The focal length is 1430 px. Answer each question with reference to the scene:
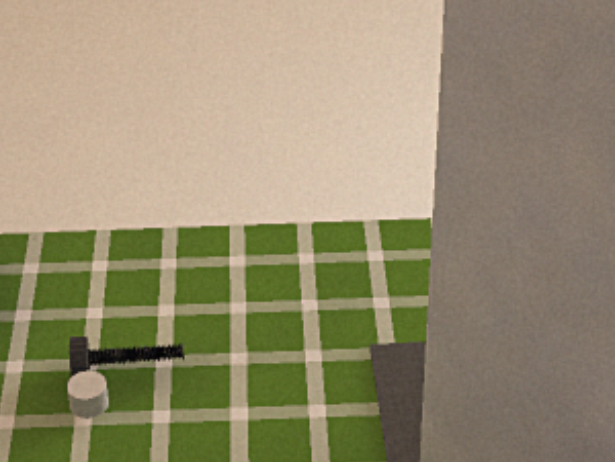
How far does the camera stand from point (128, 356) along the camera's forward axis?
2.598ft

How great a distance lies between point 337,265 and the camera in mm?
870

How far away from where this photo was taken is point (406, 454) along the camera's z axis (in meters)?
0.750

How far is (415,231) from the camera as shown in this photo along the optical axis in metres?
0.895

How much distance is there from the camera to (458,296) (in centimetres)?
62.2
